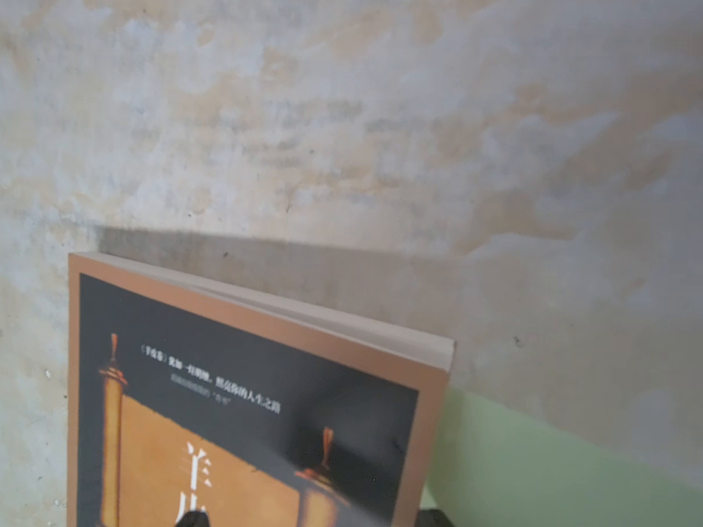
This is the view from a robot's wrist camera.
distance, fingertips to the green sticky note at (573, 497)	6.9 cm
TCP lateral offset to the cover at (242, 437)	2.6 cm to the left
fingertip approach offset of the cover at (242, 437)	2.5 cm
